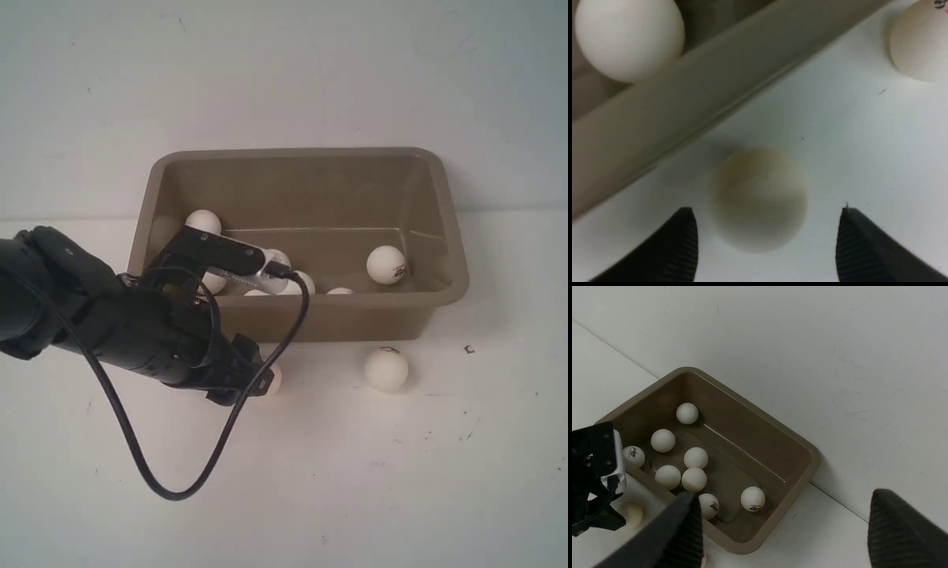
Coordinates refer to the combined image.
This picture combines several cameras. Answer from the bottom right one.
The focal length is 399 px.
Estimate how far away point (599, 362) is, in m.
0.819
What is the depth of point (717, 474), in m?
0.695
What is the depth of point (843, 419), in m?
0.601
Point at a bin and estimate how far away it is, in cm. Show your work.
Location: (810, 457)
Endpoints: (634, 396), (787, 511)
Apparent size = sqrt((787 - 634)**2 + (511 - 396)**2) = 191 px
True size ~ 31.2 cm
Distance from the camera = focal length * true size / apparent size = 399 * 31.2 / 191 = 65.2 cm
